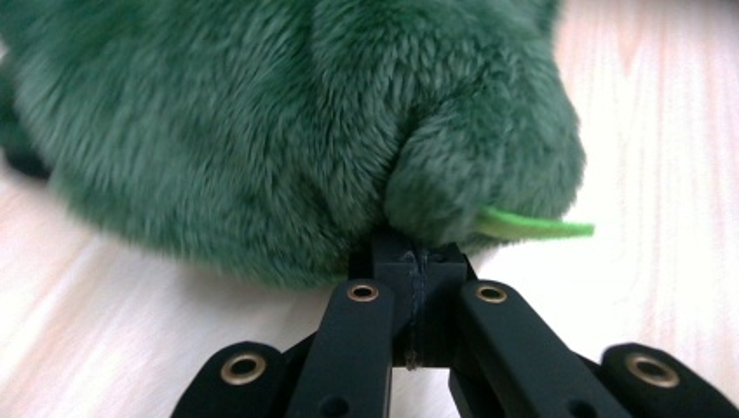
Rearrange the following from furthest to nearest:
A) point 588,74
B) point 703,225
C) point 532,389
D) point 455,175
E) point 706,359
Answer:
point 588,74 > point 703,225 > point 706,359 > point 455,175 > point 532,389

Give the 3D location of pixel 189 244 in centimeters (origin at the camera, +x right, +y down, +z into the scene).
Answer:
(-4.3, 0.8, 8.9)

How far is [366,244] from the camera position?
0.092 metres

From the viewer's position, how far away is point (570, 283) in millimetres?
124

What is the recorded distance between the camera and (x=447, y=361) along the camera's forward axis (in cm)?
8.0

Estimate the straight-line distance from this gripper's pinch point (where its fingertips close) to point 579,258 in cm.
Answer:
6.4

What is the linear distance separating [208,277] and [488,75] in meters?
0.092

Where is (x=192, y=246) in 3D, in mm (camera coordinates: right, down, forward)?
(-42, 9, 89)

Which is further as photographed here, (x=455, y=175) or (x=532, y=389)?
(x=455, y=175)

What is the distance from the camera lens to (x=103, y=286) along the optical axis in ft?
0.356

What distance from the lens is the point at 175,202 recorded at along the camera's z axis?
0.288 feet

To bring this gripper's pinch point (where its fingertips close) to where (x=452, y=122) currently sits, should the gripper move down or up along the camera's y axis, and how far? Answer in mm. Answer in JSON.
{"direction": "up", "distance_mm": 26}

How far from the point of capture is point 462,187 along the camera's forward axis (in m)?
0.077

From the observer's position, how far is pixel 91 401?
96 millimetres

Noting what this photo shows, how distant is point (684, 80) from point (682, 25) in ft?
0.140

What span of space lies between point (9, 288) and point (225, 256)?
70mm

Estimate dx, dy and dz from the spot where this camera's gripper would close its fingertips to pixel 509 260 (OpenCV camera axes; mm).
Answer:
(37, 10, 12)

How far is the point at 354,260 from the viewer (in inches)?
3.55

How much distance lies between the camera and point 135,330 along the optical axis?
0.342ft

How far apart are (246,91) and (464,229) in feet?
0.220

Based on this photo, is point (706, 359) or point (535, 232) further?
point (706, 359)

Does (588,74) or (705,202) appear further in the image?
(588,74)

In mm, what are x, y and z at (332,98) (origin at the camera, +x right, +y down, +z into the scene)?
(-10, -28, 97)

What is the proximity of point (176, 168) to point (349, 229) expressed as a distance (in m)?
0.043

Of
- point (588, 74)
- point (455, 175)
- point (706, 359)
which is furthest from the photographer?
point (588, 74)

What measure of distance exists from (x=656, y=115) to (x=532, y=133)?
4.98 inches

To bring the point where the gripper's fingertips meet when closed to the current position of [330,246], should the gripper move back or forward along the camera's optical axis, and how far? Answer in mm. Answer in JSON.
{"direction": "back", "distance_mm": 24}
